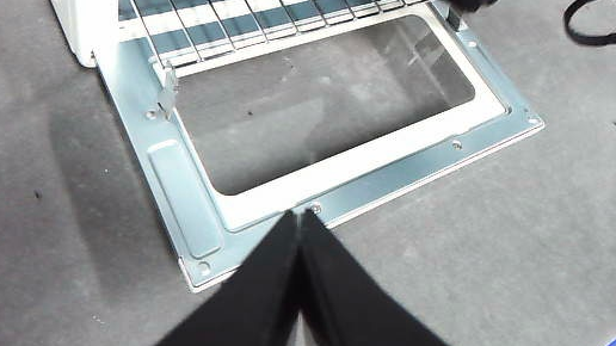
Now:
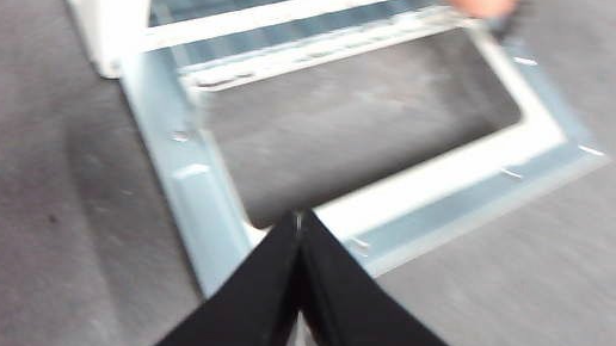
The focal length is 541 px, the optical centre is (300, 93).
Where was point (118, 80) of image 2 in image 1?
[97, 69]
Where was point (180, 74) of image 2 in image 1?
[153, 61]
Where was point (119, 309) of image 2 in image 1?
[100, 271]
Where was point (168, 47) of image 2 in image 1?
[141, 37]
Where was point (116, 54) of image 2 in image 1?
[91, 44]
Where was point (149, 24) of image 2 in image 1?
[121, 17]
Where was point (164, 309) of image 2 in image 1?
[141, 271]
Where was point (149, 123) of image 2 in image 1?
[123, 105]
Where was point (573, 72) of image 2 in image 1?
[524, 55]
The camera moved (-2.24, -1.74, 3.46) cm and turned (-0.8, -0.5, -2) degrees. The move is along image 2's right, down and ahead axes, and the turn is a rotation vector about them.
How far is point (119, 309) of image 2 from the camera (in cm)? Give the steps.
Match in image 1: (100, 271)
Lens distortion: small
Corrected for the turn = (100, 271) rotated by (0.8, 0.5, 2) degrees = (100, 255)
Shift in y = 255 - 309 = -54 px
Pixels from centre = 255 - 93 = 162 px
Depth = (focal length * move down - pixels from centre * move ahead) / shift = (541 * (-1.74) - 162 * 3.46) / (-54) = (-941.34 - 560.52) / (-54) = -1501.86 / (-54) = 27.8 cm
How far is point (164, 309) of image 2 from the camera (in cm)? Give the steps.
Match in image 1: (141, 271)
Lens distortion: small
Corrected for the turn = (141, 271) rotated by (0.8, 0.5, 2) degrees = (141, 257)
Shift in y = 257 - 309 = -52 px
Pixels from centre = 257 - 93 = 164 px
Depth = (focal length * move down - pixels from centre * move ahead) / shift = (541 * (-1.74) - 164 * 3.46) / (-52) = (-941.34 - 567.44) / (-52) = -1508.78 / (-52) = 29.0 cm
